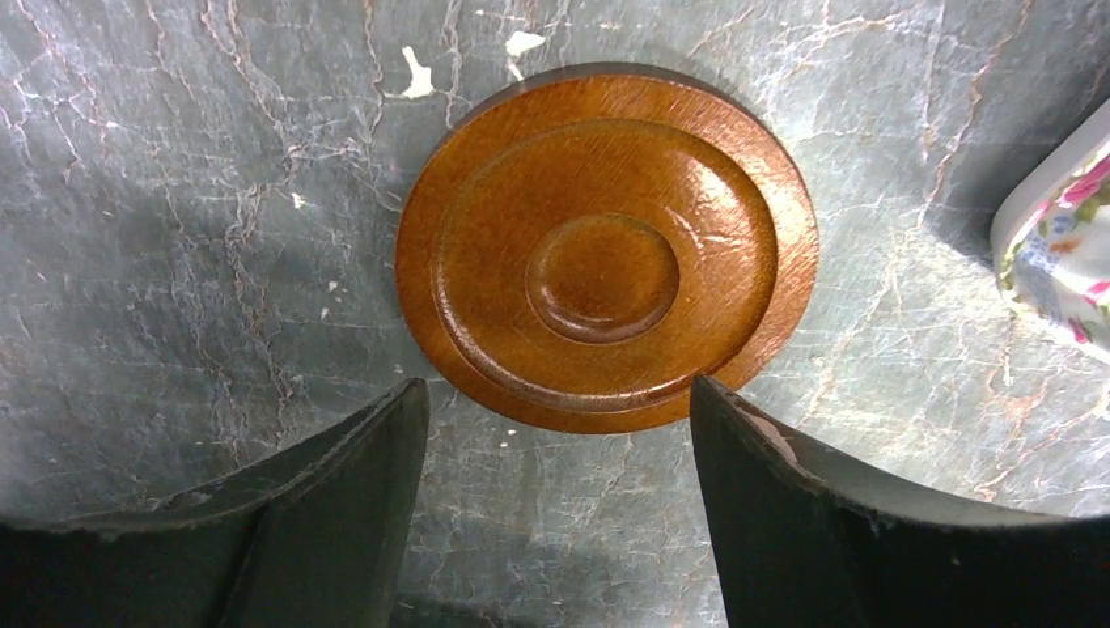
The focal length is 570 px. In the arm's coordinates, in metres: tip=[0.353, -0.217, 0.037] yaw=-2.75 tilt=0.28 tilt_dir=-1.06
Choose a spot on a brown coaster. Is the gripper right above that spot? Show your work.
Brown coaster: at (606, 238)
Where the gripper would land: (558, 347)
Offset right in the image ≈ 0.012 m
Offset up in the image ≈ 0.033 m
Image right, in the arm's axes = (cos(yaw), sin(yaw)) = (cos(-2.75), sin(-2.75)) = (-0.924, -0.382)
Image up, in the arm's axes = (-sin(yaw), cos(yaw)) = (0.382, -0.924)
Move = offset right · image right + offset up · image up = 0.012 · (-0.924, -0.382) + 0.033 · (0.382, -0.924) = (0.002, -0.035) m
Target = tip + move = (0.353, -0.217) + (0.002, -0.035) = (0.355, -0.252) m
Distance to move = √(0.002² + (-0.035)²) = 0.035 m
Lined up (within 0.02 m)? 0.035 ≥ 0.02, so no
